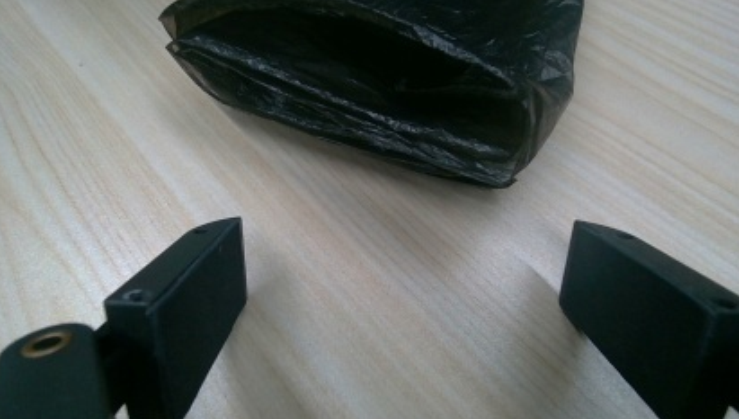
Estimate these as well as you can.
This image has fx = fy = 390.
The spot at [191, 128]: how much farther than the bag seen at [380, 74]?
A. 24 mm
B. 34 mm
A.

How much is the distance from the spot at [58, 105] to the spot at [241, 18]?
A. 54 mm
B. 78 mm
B.

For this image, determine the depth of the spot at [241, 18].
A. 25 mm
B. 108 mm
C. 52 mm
B.

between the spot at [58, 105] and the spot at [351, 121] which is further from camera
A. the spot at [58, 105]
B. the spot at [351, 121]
A.

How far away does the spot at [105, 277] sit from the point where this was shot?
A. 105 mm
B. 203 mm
A.

